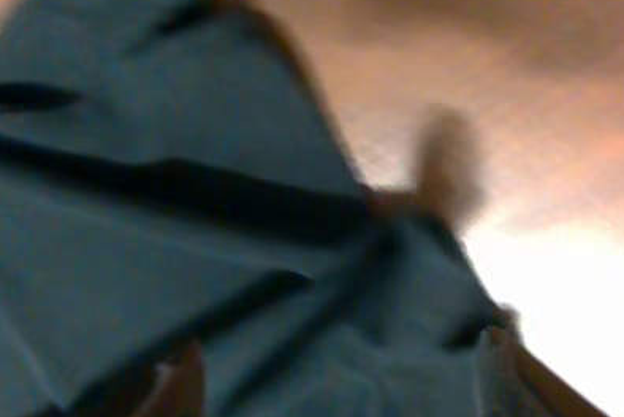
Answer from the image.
> How far is it, along the gripper's heading, from the fingertips to the navy garment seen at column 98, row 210, in inches? Tell me briefly.
Looks like 4.4 inches.
> Horizontal alignment with the navy garment requires moving which way, left or right? Answer in a sentence.
The answer is left.
